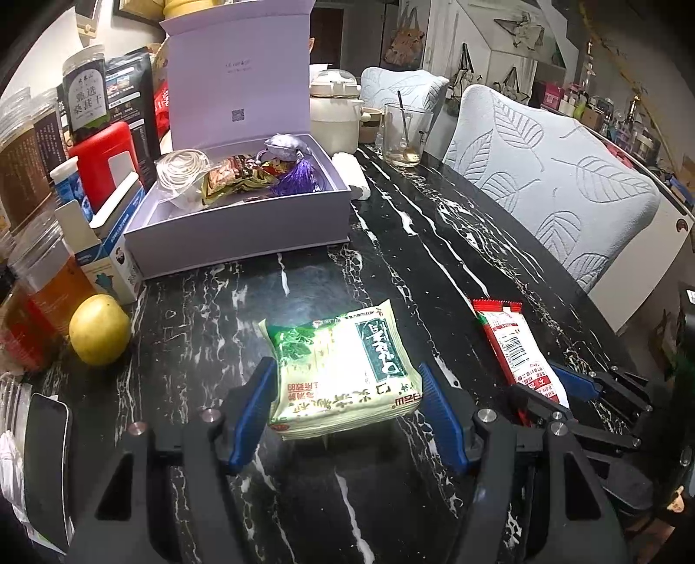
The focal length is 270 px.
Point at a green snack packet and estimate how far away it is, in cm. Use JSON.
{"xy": [346, 372], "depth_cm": 11.4}
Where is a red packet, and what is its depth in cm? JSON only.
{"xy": [524, 365], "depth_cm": 15.7}
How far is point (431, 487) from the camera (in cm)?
12.3
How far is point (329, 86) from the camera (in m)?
0.32
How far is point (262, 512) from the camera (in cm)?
10.8
